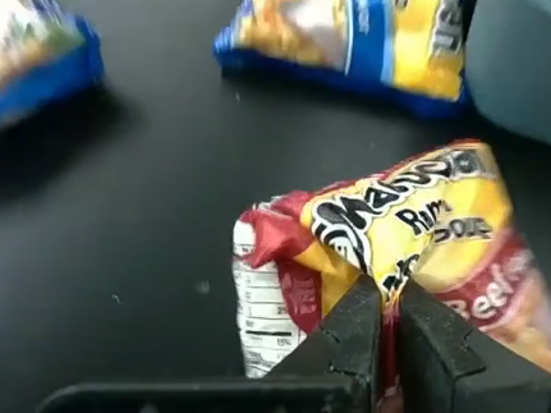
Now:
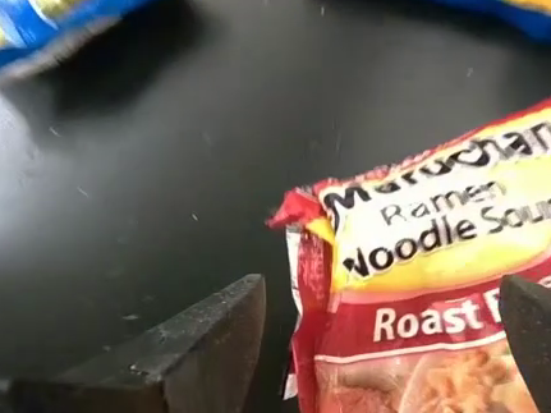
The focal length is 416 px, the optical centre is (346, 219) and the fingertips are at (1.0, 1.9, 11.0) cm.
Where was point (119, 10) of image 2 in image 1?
[34, 102]
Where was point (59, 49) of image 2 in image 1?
out of view
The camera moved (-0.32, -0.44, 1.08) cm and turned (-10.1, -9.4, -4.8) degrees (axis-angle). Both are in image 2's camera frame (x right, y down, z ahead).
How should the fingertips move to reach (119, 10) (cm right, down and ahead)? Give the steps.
Same point in image 1: (34, 102)
Lens distortion: small
Corrected for the turn = (34, 102) rotated by (10.1, 9.4, 4.8) degrees = (126, 12)
Disparity in x = 126 - 119 = 7 px, too small to triangulate
Estimated depth ≈ 16.3 cm
Right of the camera ≈ -9.0 cm
Down from the camera ≈ -8.3 cm
Offset = (right, down, depth) - fingertips = (-9.0, -8.3, 16.3) - (1.0, 1.9, 11.0) = (-10.0, -10.2, 5.3) cm
Is that point where the fingertips would close? no
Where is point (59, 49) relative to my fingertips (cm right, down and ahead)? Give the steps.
Same point in image 1: out of view, so can't triangulate
Estimated depth ≈ 16.1 cm
Right of the camera ≈ -11.3 cm
Down from the camera ≈ -6.7 cm
Offset = (right, down, depth) - fingertips = (-11.3, -6.7, 16.1) - (1.0, 1.9, 11.0) = (-12.3, -8.6, 5.1) cm
Is that point where the fingertips would close? no
